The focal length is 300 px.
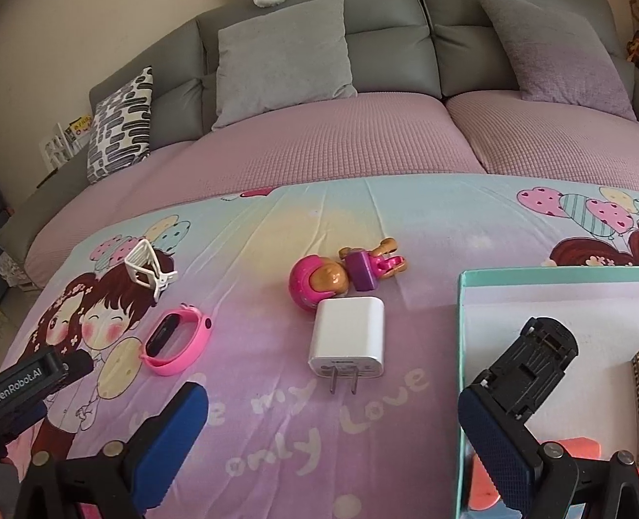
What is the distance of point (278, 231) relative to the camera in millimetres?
293

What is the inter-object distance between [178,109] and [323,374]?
1.120 m

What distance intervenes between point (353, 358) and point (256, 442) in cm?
7.7

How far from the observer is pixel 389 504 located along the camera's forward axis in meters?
0.108

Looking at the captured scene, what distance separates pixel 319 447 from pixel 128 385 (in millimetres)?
175

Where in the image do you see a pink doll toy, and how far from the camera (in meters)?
(339, 276), 0.188 meters

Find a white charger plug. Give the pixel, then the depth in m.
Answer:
[348,340], 0.162 m

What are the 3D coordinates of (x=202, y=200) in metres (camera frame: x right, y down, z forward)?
(-0.172, -0.090, 0.420)

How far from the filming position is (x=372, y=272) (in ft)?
0.634

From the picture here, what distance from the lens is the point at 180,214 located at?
0.398 meters

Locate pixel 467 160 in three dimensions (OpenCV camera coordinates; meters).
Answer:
(0.209, -0.148, 0.382)

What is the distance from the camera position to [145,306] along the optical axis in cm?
26.7

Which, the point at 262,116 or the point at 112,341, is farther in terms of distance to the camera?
the point at 262,116

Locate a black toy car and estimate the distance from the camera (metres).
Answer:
[533,365], 0.114 metres

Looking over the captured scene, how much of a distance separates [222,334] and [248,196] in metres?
0.209

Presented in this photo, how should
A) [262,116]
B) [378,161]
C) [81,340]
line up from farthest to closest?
[262,116] > [378,161] > [81,340]

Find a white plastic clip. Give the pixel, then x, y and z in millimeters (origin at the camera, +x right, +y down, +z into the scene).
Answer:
[145, 260], at (-170, -3, 261)

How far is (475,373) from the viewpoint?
0.472ft

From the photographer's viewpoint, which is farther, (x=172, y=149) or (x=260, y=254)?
(x=172, y=149)

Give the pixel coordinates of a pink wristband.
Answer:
(177, 343)

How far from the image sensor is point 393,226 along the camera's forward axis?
25.7 centimetres

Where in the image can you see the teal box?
[464,343]

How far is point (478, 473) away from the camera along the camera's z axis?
92mm
